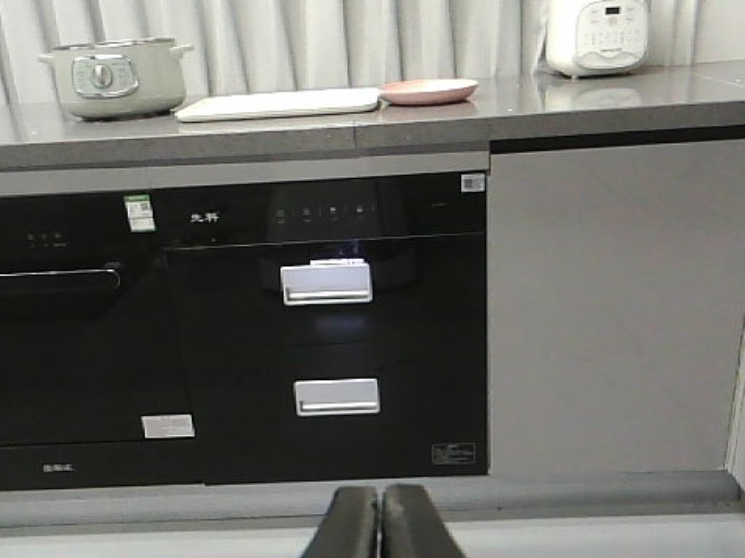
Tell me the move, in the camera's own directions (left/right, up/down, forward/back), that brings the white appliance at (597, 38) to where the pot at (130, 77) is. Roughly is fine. Left by 92cm; down by 13cm; back by 14cm
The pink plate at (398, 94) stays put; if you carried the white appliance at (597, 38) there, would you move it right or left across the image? Left
